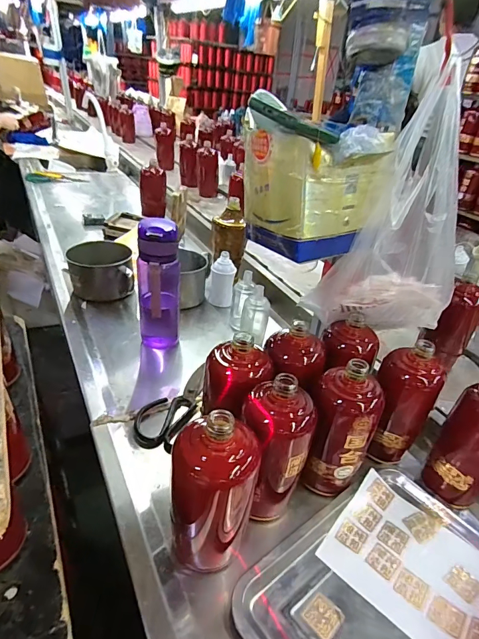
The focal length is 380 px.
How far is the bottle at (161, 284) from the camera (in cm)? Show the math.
Edge pixels: (158, 218), (158, 349)
True size ≈ 22.8 cm
Apparent size = 349 − 218 = 131 px
Depth = focal length × true size ÷ apparent size = 380 × 22.8 ÷ 131 = 66.1 cm
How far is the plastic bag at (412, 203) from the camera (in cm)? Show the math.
Edge pixels: (460, 61), (313, 313)
True size ≈ 38.2 cm
Apparent size = √((460 − 313)² + (313 − 61)²) = 292 px
Depth = focal length × true size ÷ apparent size = 380 × 38.2 ÷ 292 = 49.7 cm
